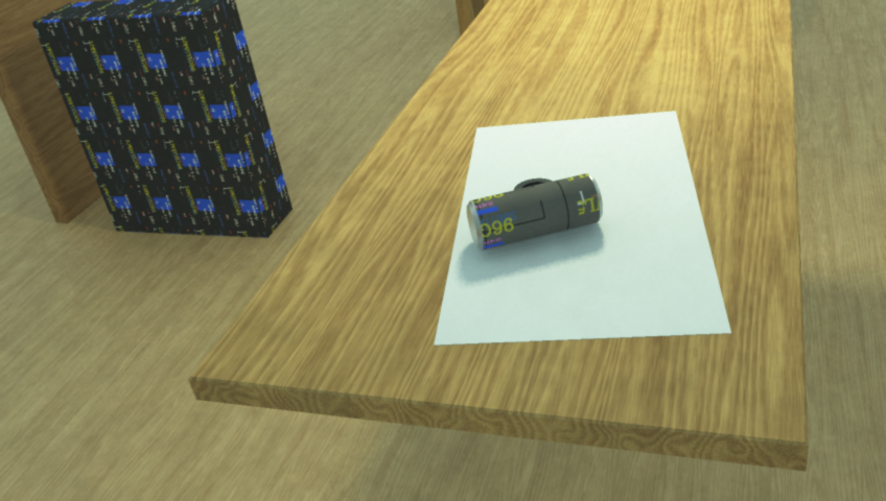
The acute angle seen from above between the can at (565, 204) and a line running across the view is 12 degrees.
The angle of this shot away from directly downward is 58 degrees.
